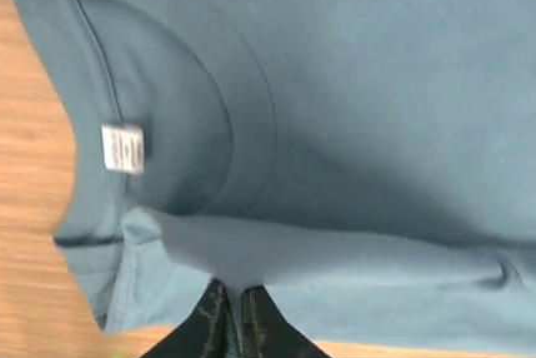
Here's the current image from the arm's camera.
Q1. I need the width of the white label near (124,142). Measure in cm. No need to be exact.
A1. About 2 cm

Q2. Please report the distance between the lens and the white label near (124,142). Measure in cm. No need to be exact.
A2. About 25 cm

